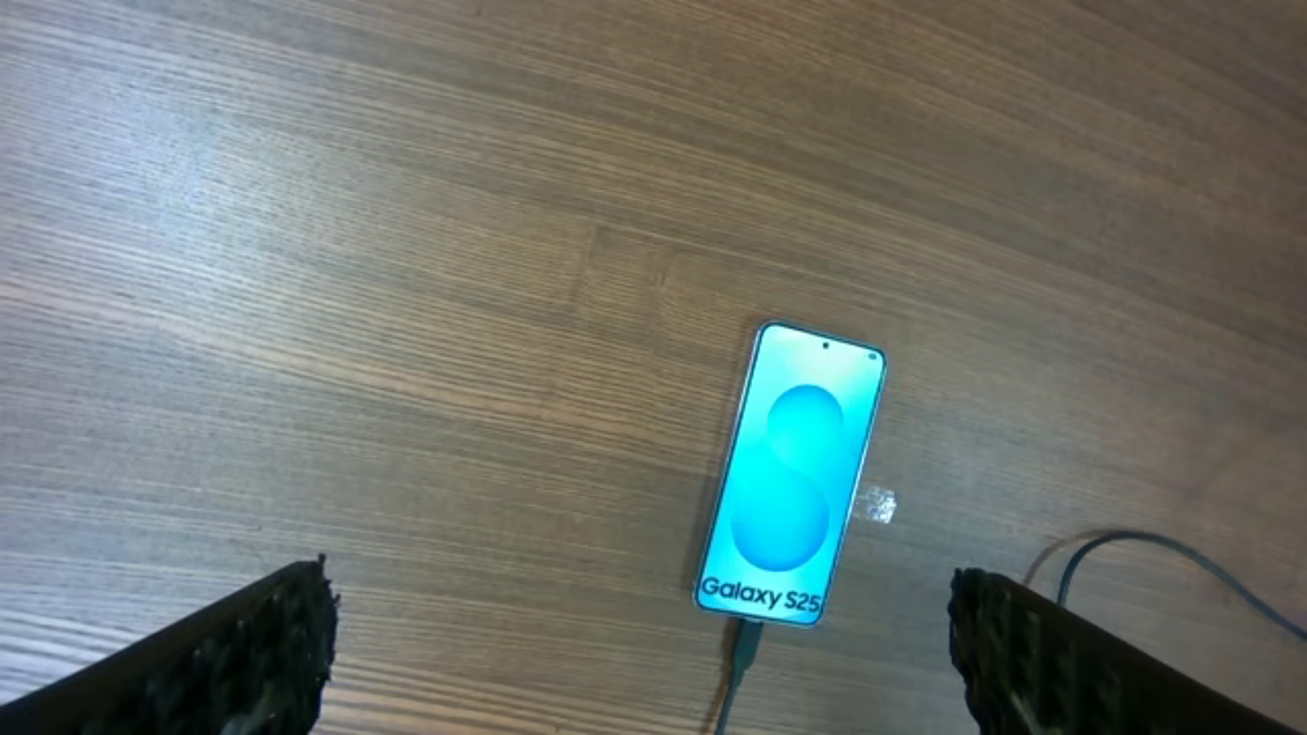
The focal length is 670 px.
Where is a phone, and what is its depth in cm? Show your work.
Pixel: (813, 378)
Edge pixels: (757, 617), (825, 335)
Span in pixels = √((825 - 757)² + (617 - 335)²) = 290 px
True span ≈ 14.5 cm
Depth = focal length · true span / span in pixels = 670 · 14.5 / 290 = 33.5 cm
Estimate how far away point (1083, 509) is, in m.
0.38
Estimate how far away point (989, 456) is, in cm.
36.1
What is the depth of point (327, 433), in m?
0.29
